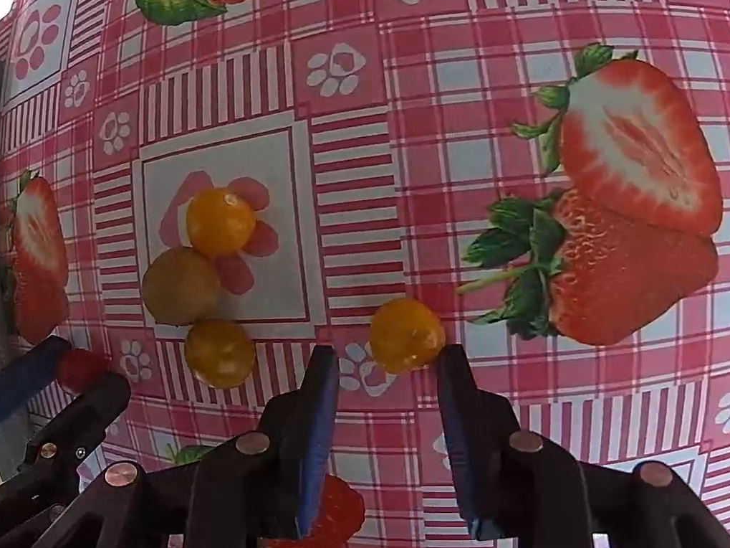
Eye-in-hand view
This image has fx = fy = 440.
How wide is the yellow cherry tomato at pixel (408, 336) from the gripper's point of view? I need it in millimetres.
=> Best guess: 20 millimetres.
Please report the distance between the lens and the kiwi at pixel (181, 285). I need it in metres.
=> The kiwi at pixel (181, 285) sits about 0.124 metres away.
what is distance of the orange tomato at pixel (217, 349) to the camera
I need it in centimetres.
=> Estimated at 12.6 centimetres.
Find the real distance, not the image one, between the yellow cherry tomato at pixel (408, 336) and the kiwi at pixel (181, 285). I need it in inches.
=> Around 2.7 inches.
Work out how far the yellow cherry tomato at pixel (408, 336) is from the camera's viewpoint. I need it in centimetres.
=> Close to 11.6 centimetres.
